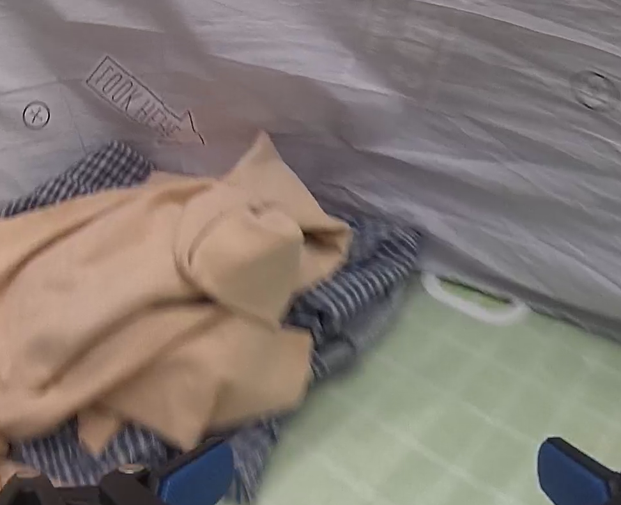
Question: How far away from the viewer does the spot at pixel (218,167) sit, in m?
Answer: I'd estimate 0.476 meters.

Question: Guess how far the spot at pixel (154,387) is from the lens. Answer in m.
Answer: Roughly 0.261 meters.

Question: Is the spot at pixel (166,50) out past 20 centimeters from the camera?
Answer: Yes

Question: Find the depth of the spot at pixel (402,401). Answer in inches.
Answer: I'd estimate 12.2 inches.

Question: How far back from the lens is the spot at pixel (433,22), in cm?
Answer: The spot at pixel (433,22) sits about 32.0 centimeters away.

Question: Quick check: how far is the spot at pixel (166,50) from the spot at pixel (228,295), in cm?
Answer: Just about 26.3 centimeters.

